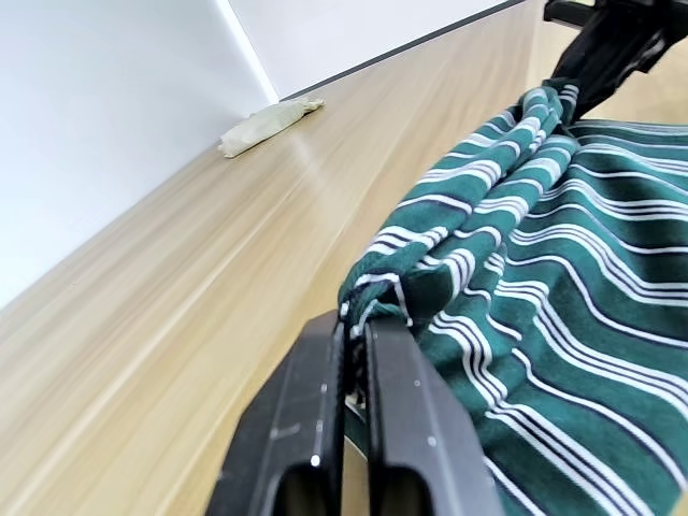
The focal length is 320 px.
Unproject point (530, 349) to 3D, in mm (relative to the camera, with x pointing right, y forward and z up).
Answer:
(67, 120, -25)

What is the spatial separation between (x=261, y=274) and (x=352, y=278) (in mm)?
205

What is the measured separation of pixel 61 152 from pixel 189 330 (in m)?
0.54

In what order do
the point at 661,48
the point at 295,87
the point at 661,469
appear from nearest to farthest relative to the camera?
1. the point at 661,469
2. the point at 661,48
3. the point at 295,87

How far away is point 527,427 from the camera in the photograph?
0.10 m

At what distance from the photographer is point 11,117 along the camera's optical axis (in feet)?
1.64

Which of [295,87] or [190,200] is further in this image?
[295,87]

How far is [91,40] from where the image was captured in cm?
59.3

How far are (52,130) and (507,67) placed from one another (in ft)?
2.33

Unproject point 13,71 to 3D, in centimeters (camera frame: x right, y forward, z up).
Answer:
(-53.1, 49.6, 33.3)

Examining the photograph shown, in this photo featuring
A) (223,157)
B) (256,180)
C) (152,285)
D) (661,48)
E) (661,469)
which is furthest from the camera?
(223,157)

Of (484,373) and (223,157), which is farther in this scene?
(223,157)

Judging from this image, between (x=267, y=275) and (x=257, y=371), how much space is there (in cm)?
9.7

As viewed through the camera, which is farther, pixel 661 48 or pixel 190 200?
pixel 190 200

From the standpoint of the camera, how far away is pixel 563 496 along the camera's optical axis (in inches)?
3.57

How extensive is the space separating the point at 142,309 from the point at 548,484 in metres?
0.36

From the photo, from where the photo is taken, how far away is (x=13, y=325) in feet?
1.51

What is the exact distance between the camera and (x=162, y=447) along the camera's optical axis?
19.1 centimetres

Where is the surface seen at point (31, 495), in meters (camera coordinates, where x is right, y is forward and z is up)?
(-0.207, 0.205, -0.139)

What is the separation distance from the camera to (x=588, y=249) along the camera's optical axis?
0.14 meters

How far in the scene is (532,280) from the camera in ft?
0.46

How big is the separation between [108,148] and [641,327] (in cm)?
80.4

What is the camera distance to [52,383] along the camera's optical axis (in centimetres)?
29.6
